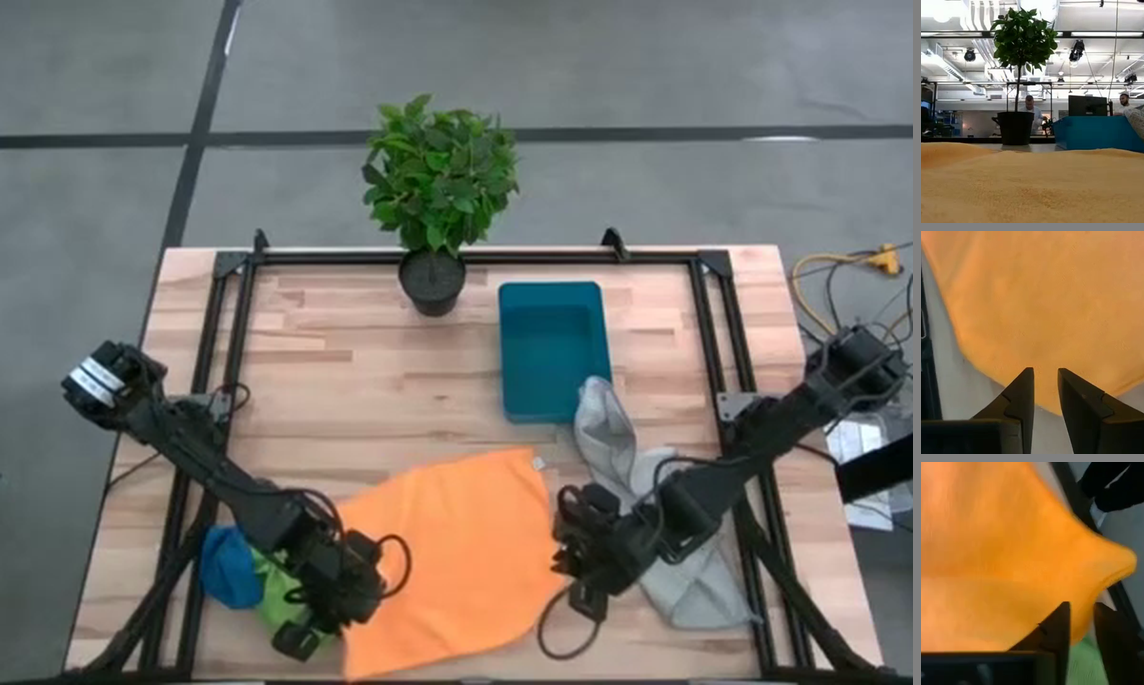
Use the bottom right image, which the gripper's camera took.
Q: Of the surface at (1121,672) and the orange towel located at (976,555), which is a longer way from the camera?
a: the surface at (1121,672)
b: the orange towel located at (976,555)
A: b
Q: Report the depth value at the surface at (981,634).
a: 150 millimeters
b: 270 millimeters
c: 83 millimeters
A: a
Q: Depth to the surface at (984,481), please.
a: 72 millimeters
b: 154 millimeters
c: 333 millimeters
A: b
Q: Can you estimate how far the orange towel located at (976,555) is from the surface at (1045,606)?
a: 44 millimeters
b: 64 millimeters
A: b
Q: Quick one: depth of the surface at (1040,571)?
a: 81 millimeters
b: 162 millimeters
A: b
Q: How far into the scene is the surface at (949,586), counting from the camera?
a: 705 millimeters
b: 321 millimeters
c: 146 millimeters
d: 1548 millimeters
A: c
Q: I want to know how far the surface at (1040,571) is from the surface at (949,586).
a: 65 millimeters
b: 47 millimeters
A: a
